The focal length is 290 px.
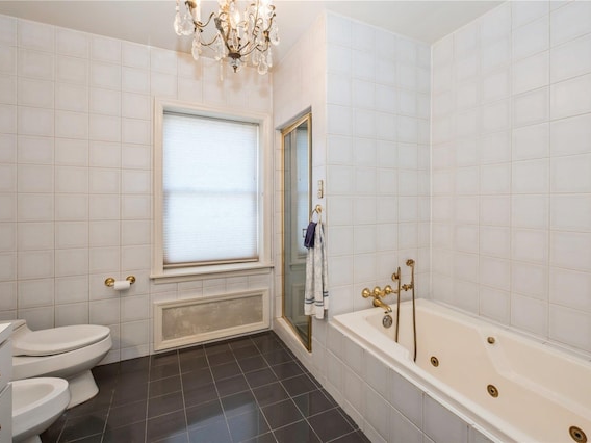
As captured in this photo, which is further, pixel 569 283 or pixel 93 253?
pixel 93 253

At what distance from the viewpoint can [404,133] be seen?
2.10 meters

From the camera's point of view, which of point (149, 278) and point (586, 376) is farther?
point (149, 278)

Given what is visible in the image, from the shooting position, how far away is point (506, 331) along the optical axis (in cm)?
165

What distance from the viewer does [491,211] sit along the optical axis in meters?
1.79

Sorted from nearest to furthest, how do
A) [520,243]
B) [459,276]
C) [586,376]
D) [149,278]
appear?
[586,376], [520,243], [459,276], [149,278]

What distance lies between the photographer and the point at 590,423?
117 centimetres

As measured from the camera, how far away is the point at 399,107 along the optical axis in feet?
6.83

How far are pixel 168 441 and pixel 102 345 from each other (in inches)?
30.9

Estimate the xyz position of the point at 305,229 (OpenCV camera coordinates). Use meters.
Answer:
(0.08, 0.06, 2.32)

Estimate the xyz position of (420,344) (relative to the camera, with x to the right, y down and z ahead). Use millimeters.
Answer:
(866, 848, 1964)

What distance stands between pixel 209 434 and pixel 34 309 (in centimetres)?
157

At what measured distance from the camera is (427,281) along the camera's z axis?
7.36 feet

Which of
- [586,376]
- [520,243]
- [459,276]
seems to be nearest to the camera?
[586,376]

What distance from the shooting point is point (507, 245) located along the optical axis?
5.59ft

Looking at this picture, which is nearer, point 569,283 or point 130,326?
point 569,283

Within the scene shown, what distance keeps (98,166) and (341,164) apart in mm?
1809

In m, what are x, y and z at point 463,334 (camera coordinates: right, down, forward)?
(1.04, 0.70, 1.75)

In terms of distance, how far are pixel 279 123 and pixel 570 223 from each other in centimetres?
213

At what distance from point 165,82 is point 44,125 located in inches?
35.0

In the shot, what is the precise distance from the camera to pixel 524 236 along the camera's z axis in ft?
5.29

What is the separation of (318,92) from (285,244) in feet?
4.35

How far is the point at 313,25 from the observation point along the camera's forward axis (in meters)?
2.01
